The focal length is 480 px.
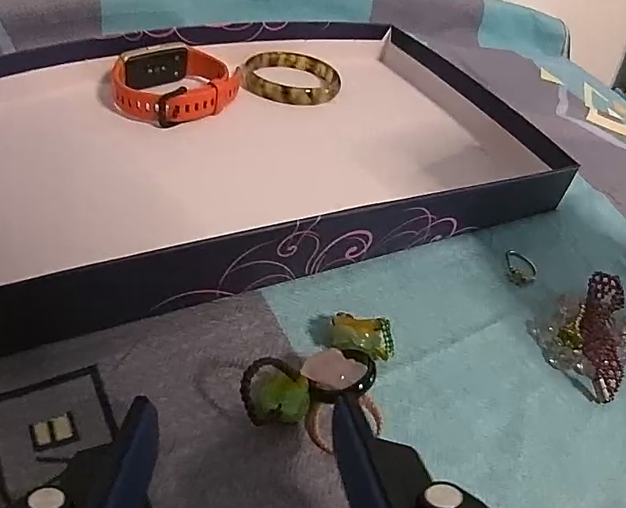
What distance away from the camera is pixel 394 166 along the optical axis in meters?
0.246

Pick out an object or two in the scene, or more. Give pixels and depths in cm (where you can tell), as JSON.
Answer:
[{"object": "box", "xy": [208, 264], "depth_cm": 14.8}, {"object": "purple beaded bracelet", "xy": [602, 328]}, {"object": "rings", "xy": [307, 382]}]

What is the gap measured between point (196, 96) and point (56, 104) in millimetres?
85

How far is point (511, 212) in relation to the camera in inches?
8.98

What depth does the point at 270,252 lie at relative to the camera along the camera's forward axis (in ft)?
0.519

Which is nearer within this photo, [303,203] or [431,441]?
[431,441]

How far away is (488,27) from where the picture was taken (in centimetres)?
51.8

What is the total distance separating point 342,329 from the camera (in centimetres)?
15.6

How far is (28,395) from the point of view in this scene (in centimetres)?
12.3

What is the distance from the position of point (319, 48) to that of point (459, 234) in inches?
7.14

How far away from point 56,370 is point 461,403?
135 millimetres

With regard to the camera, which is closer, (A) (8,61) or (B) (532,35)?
(A) (8,61)

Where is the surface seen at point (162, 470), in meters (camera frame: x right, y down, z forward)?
(-0.041, 0.061, 0.119)

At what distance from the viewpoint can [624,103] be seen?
0.477 m

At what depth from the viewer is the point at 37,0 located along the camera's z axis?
0.907 feet

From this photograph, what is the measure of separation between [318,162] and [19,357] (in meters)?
0.162

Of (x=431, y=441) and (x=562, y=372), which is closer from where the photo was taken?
(x=431, y=441)

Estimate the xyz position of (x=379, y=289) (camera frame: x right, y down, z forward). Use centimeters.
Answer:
(2.6, 1.3, 18.5)
